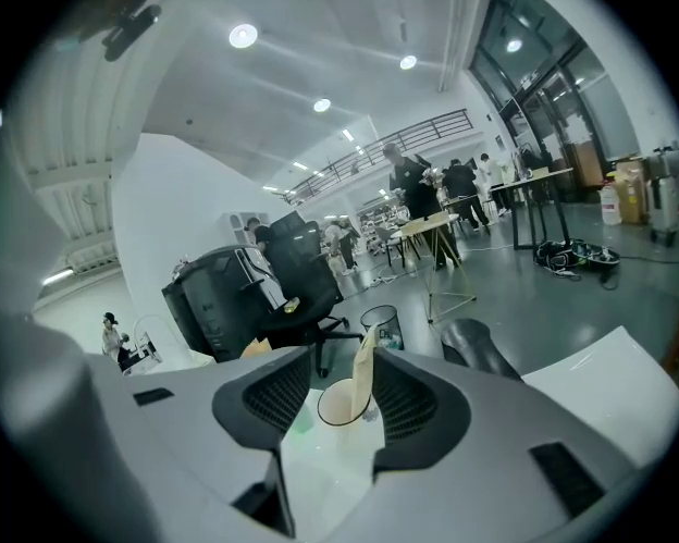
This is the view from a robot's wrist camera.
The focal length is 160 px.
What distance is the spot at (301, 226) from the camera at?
1.33m.

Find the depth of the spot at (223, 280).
1.02m.

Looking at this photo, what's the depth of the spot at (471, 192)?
2.47m.

